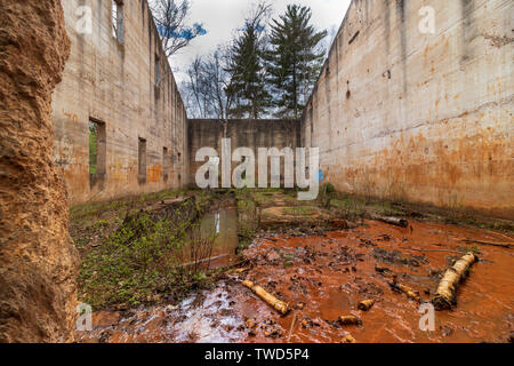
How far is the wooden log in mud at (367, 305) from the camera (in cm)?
200.0
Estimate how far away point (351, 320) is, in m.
1.80
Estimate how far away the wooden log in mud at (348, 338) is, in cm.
159.5
